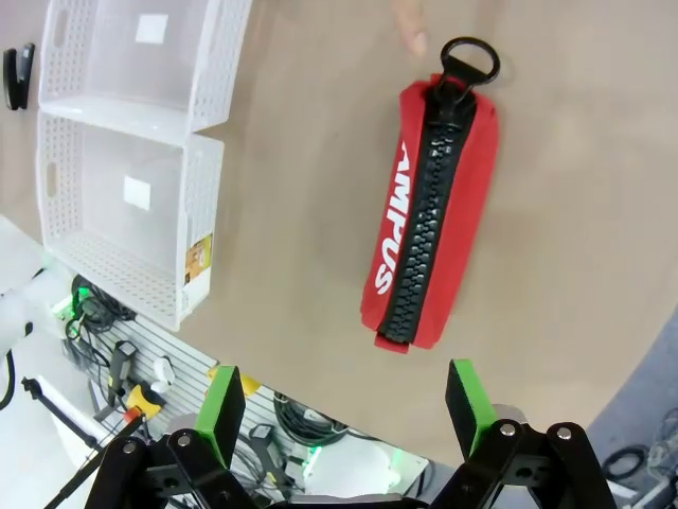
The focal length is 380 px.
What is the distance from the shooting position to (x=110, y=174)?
447 mm

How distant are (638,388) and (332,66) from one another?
1.646m

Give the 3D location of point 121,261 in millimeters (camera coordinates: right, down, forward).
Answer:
(-301, 1, 469)

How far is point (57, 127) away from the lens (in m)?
0.399

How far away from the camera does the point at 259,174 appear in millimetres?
376

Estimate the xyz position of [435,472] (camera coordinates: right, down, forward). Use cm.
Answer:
(17.8, 39.2, 62.2)

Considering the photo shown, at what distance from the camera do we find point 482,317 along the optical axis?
13.91 inches

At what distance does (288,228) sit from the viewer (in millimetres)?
388

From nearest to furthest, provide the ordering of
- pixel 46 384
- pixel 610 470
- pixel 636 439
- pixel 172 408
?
pixel 172 408 → pixel 46 384 → pixel 636 439 → pixel 610 470

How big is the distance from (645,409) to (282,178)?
5.737ft

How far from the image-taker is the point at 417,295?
25.8cm

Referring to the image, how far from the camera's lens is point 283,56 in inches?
12.65

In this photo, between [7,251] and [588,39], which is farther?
[7,251]

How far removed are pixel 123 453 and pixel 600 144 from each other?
0.361 metres

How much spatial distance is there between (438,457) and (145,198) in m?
0.500

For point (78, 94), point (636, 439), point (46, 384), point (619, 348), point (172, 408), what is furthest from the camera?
point (636, 439)

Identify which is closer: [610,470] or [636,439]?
[636,439]

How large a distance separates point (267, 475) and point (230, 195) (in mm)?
696

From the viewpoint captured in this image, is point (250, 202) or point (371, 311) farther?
point (250, 202)

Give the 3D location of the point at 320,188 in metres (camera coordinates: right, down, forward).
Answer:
(-0.019, -0.069, 0.361)

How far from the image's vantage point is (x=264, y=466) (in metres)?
0.735

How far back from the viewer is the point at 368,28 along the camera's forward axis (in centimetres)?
28.8

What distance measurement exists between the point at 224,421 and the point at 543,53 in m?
0.329
